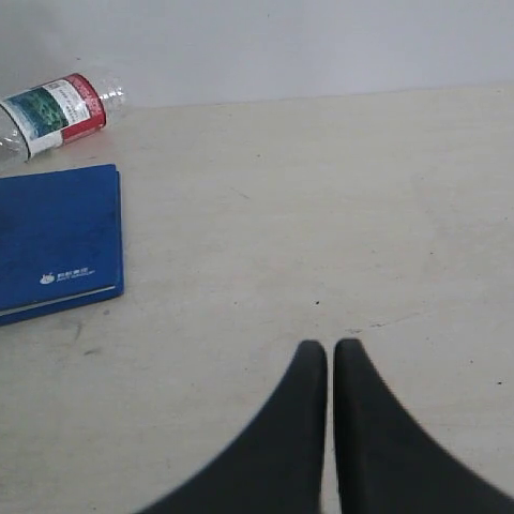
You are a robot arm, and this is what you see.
| the blue binder from gripper fingertips | 39.2 centimeters |
